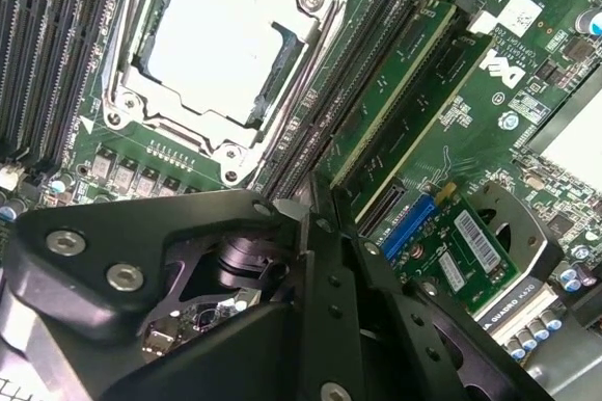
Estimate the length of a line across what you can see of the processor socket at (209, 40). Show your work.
True size ≈ 6.9 cm
Edges: (139, 5), (305, 88)
Size in pixels = √((305 − 139)² + (88 − 5)²) = 186 px
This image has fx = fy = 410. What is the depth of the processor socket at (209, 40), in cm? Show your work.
Distance from the camera = focal length × true size ÷ size in pixels = 410 × 6.9 ÷ 186 = 15.2 cm
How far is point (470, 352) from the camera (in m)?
0.105
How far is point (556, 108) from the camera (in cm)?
17.4
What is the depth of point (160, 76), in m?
0.161
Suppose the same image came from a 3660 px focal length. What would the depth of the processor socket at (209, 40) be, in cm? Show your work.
Distance from the camera = focal length × true size ÷ size in pixels = 3660 × 6.9 ÷ 186 = 135.8 cm
